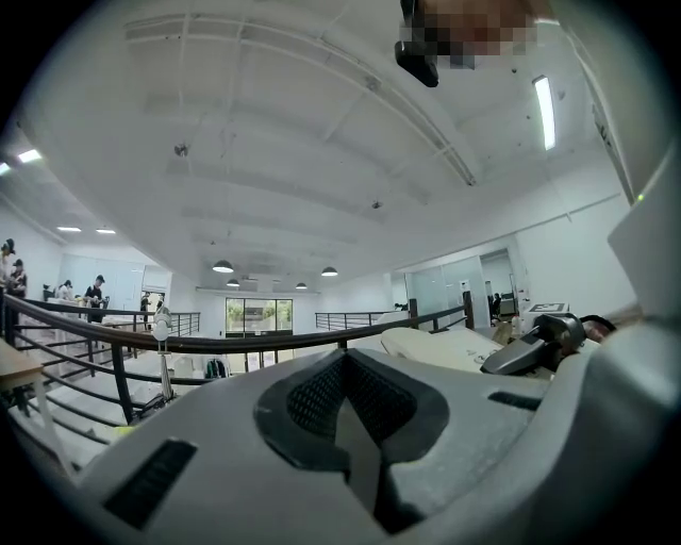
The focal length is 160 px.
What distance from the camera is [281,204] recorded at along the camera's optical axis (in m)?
3.777

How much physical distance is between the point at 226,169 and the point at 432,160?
13.115 feet

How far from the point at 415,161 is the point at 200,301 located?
9623 millimetres

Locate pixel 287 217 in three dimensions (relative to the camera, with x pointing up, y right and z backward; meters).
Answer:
(1.540, -1.537, -4.336)

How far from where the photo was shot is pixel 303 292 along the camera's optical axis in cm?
838.7

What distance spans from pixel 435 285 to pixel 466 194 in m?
3.430

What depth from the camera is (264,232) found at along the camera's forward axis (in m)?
4.697

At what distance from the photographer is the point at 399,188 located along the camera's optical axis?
3.167m

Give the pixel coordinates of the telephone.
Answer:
[530,346]

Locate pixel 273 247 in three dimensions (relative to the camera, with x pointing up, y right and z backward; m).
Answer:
(0.897, -2.516, -5.683)

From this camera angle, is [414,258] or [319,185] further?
[414,258]

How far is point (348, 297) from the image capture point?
690.7 centimetres

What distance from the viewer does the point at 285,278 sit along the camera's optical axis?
8023 mm

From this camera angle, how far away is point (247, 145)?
2068mm

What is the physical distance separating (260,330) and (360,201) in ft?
25.367

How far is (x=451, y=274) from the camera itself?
486.7cm

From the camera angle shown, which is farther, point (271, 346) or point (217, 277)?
point (217, 277)

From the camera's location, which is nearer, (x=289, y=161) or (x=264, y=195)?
(x=289, y=161)
